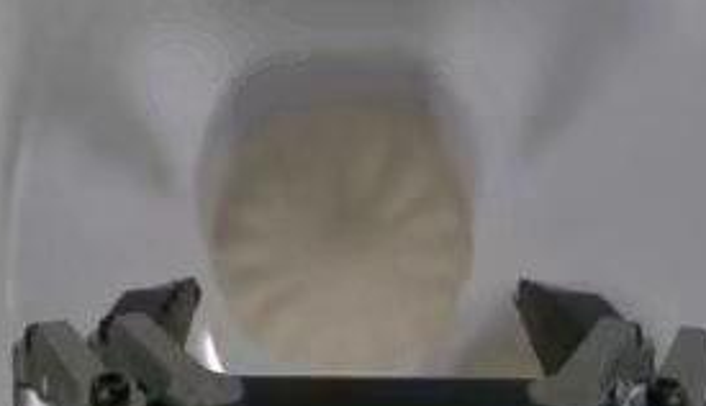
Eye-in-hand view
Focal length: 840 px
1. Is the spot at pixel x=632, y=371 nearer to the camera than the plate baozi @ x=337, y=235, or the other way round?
The nearer to the camera, of the plate baozi @ x=337, y=235 and the spot at pixel x=632, y=371, is the spot at pixel x=632, y=371.
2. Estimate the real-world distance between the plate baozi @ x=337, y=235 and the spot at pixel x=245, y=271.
The plate baozi @ x=337, y=235 and the spot at pixel x=245, y=271 are 3.1 centimeters apart.
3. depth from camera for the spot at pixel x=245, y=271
The spot at pixel x=245, y=271 is at a depth of 27.0 centimeters.
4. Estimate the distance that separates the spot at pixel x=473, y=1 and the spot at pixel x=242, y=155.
Taking depth into account, the spot at pixel x=473, y=1 and the spot at pixel x=242, y=155 are 8.9 centimeters apart.
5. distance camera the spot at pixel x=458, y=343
Judging by eye, the spot at pixel x=458, y=343 is 28.2 centimeters from the camera.
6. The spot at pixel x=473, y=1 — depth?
Seen from the camera, the spot at pixel x=473, y=1 lies at a depth of 26.5 centimeters.
